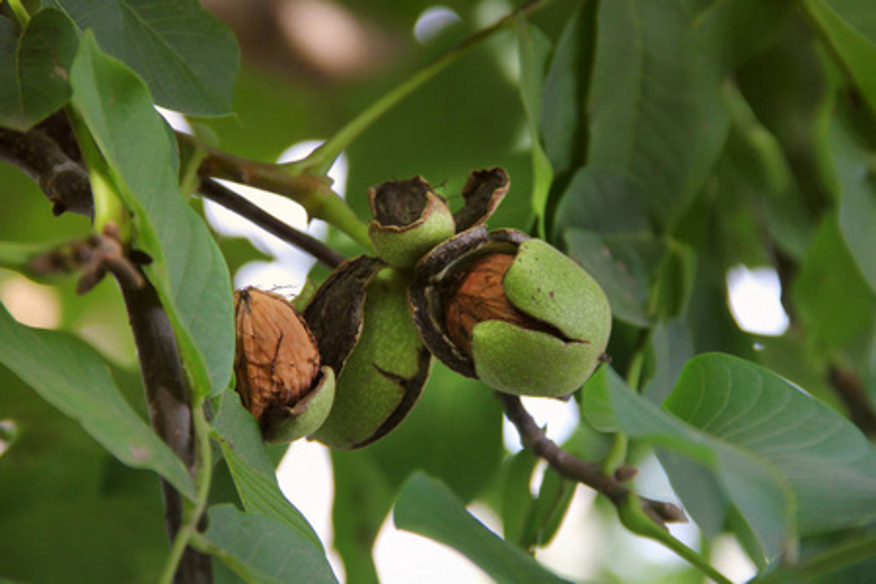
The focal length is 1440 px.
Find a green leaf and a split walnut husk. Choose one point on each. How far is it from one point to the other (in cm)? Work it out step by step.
Green leaf: at (160, 213), depth ≈ 30.3 cm
Split walnut husk: at (279, 366), depth ≈ 34.7 cm
Difference across the image ≈ 4.0 cm
Depth difference = 34.7 - 30.3 = 4.4 cm
Straight-line distance = √(difference across the image² + depth difference²) = √(4.0² + 4.4²) = 5.9 cm
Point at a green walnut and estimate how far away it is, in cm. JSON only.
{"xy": [511, 312], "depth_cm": 35.5}
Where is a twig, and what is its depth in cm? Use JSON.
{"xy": [283, 187], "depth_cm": 39.2}
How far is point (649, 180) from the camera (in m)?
0.45
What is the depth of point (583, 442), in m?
0.45
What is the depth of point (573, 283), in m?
0.35
